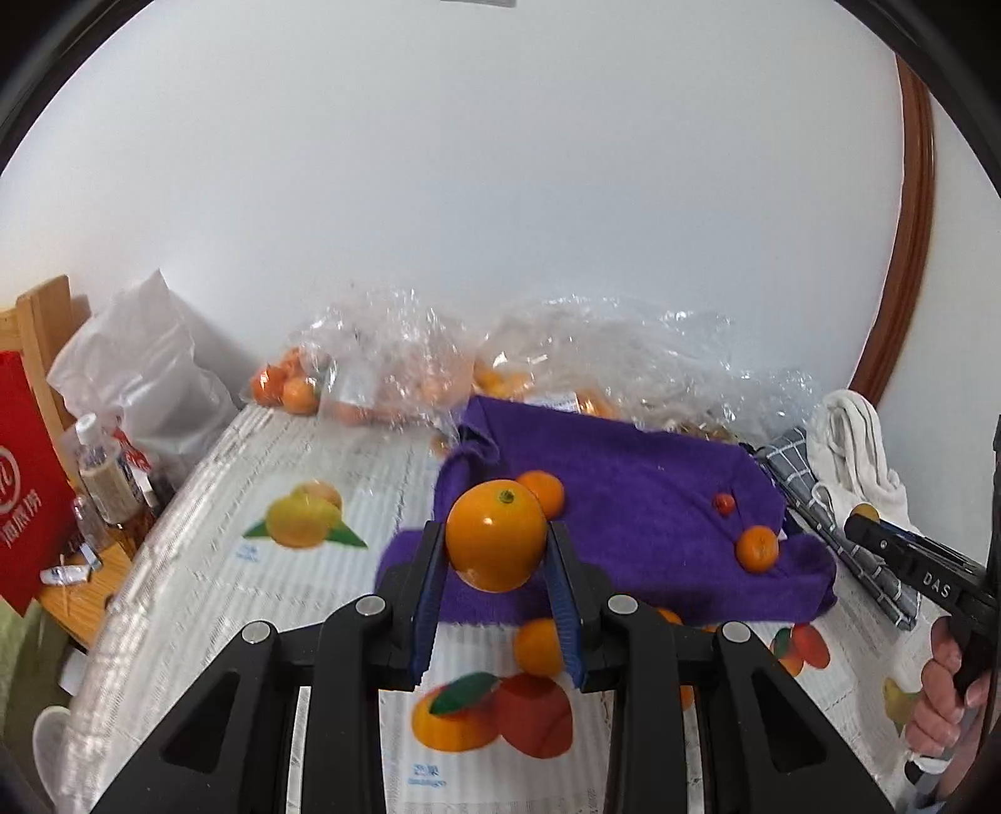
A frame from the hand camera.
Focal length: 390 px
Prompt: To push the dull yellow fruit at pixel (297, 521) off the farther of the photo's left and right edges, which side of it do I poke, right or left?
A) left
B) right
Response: A)

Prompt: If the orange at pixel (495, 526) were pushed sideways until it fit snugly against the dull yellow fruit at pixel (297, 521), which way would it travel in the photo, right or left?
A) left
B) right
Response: A)

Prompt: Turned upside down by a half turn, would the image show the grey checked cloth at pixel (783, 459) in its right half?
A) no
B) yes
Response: A)

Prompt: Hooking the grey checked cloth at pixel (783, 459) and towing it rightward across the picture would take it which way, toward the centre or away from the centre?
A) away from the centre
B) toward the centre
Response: A)

